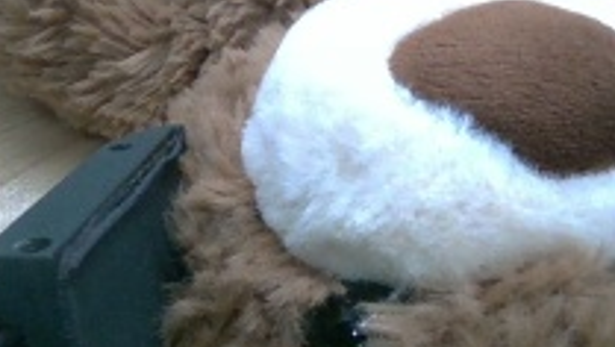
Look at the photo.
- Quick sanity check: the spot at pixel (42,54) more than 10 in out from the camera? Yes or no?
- No
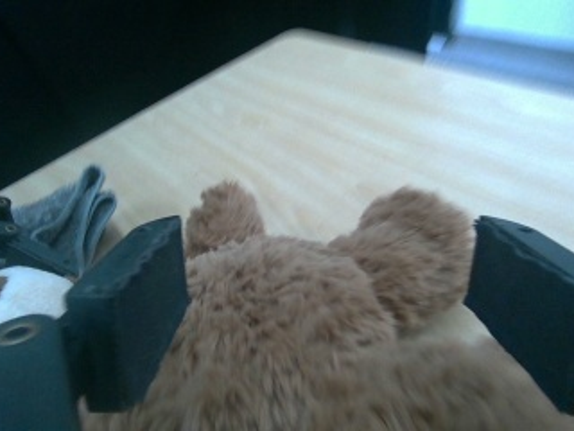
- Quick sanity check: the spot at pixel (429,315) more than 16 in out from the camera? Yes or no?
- No
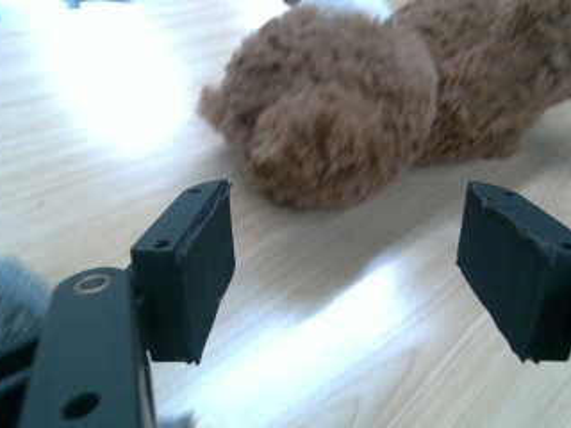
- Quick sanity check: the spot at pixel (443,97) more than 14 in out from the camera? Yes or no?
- No
